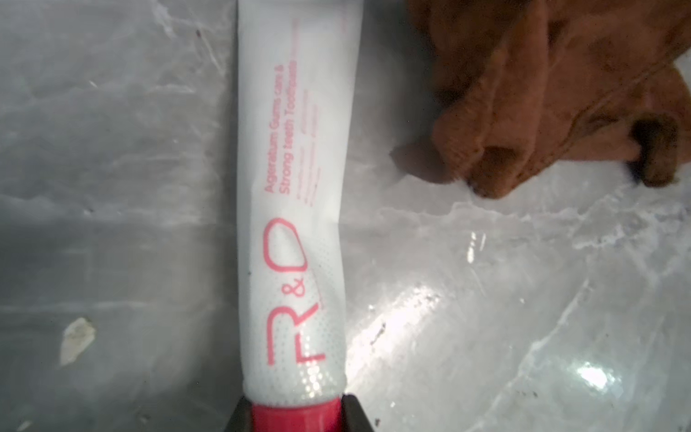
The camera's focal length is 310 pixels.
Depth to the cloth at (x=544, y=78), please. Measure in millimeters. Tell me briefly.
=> 109 millimeters, roughly.
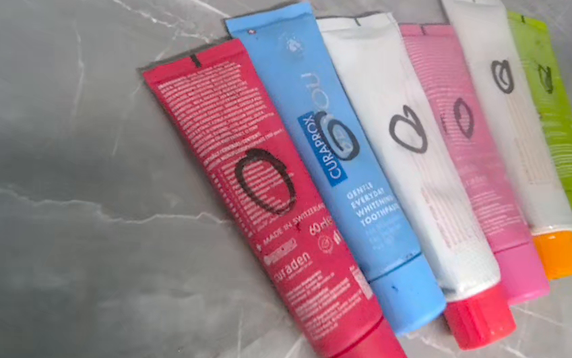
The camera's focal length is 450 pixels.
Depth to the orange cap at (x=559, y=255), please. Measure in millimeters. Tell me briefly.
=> 213 millimeters, roughly.
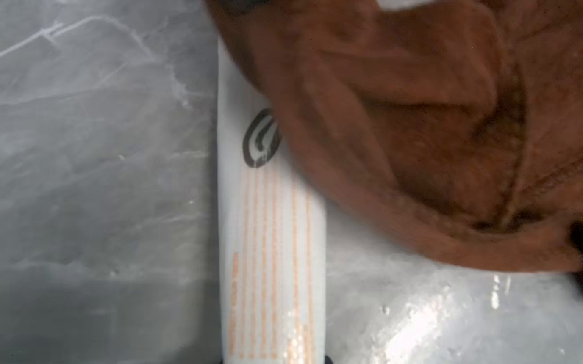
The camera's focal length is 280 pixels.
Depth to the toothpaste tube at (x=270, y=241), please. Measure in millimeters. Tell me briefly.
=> 84 millimeters, roughly.
